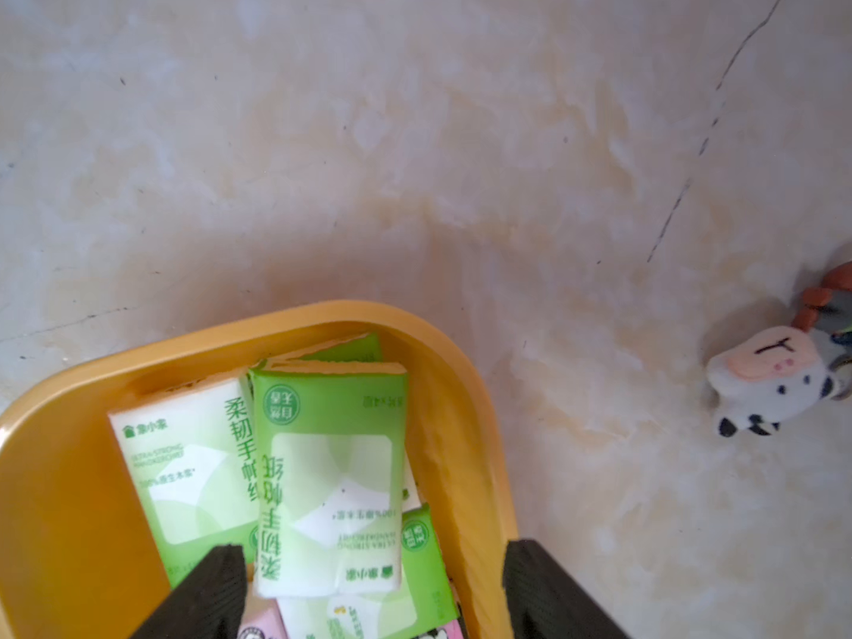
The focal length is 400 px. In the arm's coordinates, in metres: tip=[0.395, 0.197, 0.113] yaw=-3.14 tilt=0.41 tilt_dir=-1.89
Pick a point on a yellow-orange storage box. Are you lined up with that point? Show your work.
Yellow-orange storage box: pixel (41, 430)
Where the gripper would land: (353, 503)
Gap right in the picture ≈ -0.097 m
Gap up in the picture ≈ 0.024 m
Picture right, in the arm's axes = (cos(yaw), sin(yaw)) = (cos(-3.14), sin(-3.14)) = (-1.000, -0.002)
Picture up, in the arm's axes = (-sin(yaw), cos(yaw)) = (0.002, -1.000)
Move = gap right × picture right + gap up × picture up = -0.097 × (-1.000, -0.002) + 0.024 × (0.002, -1.000) = (0.097, -0.024) m
Goal = tip + move = (0.395, 0.197) + (0.097, -0.024) = (0.492, 0.173) m
Distance to move = √(0.097² + (-0.024)²) = 0.100 m
Lined up (within 0.02 m)? 0.100 ≥ 0.02, so no
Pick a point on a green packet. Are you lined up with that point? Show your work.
Green packet: pixel (330, 477)
Where the gripper would land: (353, 503)
Gap right in the picture ≈ -0.008 m
Gap up in the picture ≈ 0.008 m
Picture right, in the arm's axes = (cos(yaw), sin(yaw)) = (cos(-3.14), sin(-3.14)) = (-1.000, -0.002)
Picture up, in the arm's axes = (-sin(yaw), cos(yaw)) = (0.002, -1.000)
Move = gap right × picture right + gap up × picture up = -0.008 × (-1.000, -0.002) + 0.008 × (0.002, -1.000) = (0.008, -0.008) m
Goal = tip + move = (0.395, 0.197) + (0.008, -0.008) = (0.403, 0.189) m
Distance to move = √(0.008² + (-0.008)²) = 0.011 m
Lined up (within 0.02 m)? 0.011 < 0.02, so yes
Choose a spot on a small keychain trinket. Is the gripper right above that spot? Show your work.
Small keychain trinket: pixel (796, 361)
Where the gripper would land: (353, 503)
Gap right in the picture ≈ 0.210 m
Gap up in the picture ≈ 0.040 m
Picture right, in the arm's axes = (cos(yaw), sin(yaw)) = (cos(-3.14), sin(-3.14)) = (-1.000, -0.002)
Picture up, in the arm's axes = (-sin(yaw), cos(yaw)) = (0.002, -1.000)
Move = gap right × picture right + gap up × picture up = 0.210 × (-1.000, -0.002) + 0.040 × (0.002, -1.000) = (-0.210, -0.040) m
Goal = tip + move = (0.395, 0.197) + (-0.210, -0.040) = (0.185, 0.157) m
Distance to move = √((-0.210)² + (-0.040)²) = 0.214 m
Lined up (within 0.02 m)? 0.214 ≥ 0.02, so no
